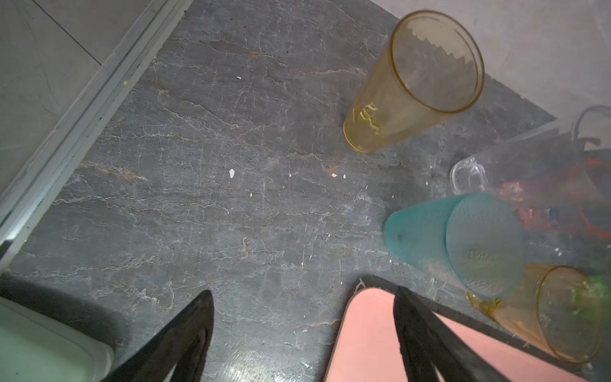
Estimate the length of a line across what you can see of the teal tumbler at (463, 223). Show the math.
Physical size ≈ 7.5 cm
Opposite edges: (441, 280), (475, 193)
Apparent size = √((475 - 441)² + (280 - 193)²) = 93 px
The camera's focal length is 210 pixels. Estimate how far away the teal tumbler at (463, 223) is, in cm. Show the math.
Distance from the camera = focal length · physical size / apparent size = 210 · 7.5 / 93 = 16.9 cm
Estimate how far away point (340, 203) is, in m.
0.28
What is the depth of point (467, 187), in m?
0.30
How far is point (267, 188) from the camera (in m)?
0.26
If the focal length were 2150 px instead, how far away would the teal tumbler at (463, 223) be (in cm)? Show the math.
Distance from the camera = focal length · physical size / apparent size = 2150 · 7.5 / 93 = 173.4 cm
